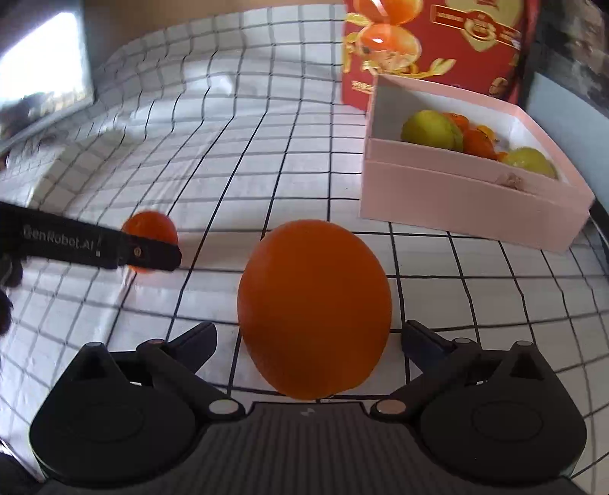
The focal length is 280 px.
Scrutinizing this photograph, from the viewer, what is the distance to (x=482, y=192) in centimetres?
16.6

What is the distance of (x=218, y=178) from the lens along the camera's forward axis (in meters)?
0.264

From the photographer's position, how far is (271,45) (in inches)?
14.13

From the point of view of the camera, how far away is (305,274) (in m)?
0.104

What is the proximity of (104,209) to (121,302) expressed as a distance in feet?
0.477

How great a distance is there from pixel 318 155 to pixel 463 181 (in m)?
0.159

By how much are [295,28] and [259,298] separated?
0.432 m

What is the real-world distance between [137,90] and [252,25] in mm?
226

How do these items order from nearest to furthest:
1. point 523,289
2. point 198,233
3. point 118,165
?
1. point 523,289
2. point 198,233
3. point 118,165

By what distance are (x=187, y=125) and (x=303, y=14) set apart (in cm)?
24.9

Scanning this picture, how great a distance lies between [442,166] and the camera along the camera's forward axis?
0.163m

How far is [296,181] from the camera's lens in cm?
25.2

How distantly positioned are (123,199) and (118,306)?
0.147m

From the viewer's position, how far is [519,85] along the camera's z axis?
247 mm

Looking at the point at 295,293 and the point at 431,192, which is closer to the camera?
the point at 295,293

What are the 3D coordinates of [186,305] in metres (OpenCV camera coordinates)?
(-0.079, 0.033, 0.172)

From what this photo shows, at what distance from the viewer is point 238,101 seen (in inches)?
14.06

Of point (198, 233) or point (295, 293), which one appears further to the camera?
point (198, 233)

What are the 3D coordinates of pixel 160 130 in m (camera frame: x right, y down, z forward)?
(-0.226, -0.193, 0.363)

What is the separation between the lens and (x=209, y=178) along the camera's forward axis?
0.265 meters

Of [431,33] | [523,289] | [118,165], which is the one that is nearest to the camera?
[523,289]

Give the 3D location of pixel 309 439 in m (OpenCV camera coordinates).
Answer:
(0.000, 0.036, 0.047)

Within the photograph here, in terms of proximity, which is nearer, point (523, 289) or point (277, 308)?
point (277, 308)
